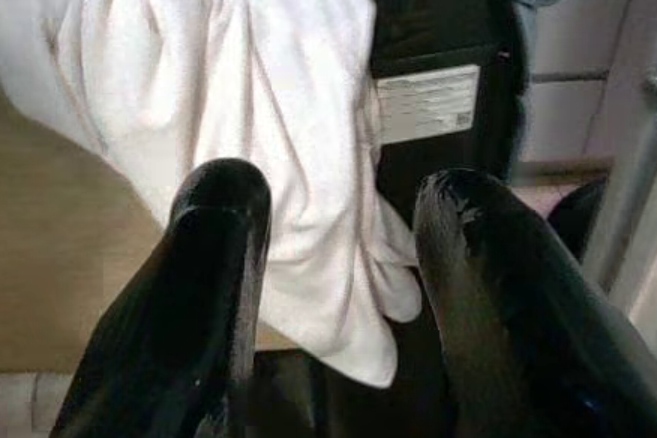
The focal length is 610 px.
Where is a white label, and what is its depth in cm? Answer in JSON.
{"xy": [431, 104], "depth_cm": 37.0}
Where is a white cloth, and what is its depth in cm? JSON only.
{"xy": [170, 56], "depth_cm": 31.1}
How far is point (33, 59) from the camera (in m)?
0.315
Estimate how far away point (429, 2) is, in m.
0.341
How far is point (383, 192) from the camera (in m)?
0.399
